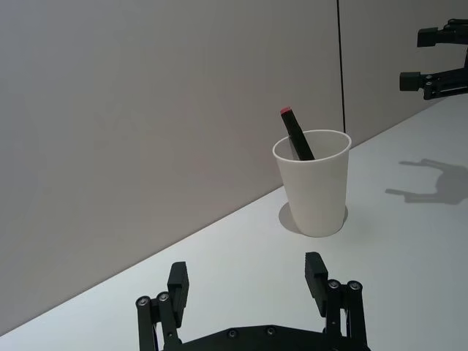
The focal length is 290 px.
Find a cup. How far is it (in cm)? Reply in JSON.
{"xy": [314, 183], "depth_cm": 29.4}
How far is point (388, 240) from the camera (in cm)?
32.4
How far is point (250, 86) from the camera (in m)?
0.390
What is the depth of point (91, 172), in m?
0.320
